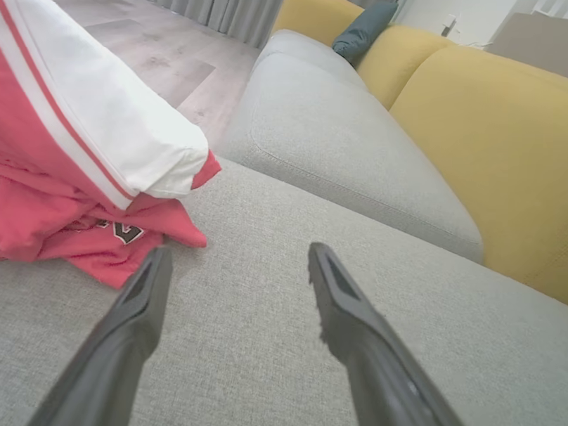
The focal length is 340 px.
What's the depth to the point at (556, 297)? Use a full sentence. The z-distance from the camera to the point at (556, 297) is 70 cm.
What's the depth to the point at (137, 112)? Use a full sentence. The z-distance from the camera to the point at (137, 112) is 18 cm.
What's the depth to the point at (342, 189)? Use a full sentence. The z-distance from the camera to the point at (342, 189) is 65 cm.
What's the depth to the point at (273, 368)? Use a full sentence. The z-distance from the camera to the point at (273, 368) is 22 cm.
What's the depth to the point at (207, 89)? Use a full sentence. The z-distance from the camera to the point at (207, 89) is 183 cm.
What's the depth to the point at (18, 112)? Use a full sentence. The z-distance from the camera to the point at (18, 112) is 16 cm.
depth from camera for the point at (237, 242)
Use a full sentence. The depth at the point at (237, 242) is 30 cm.
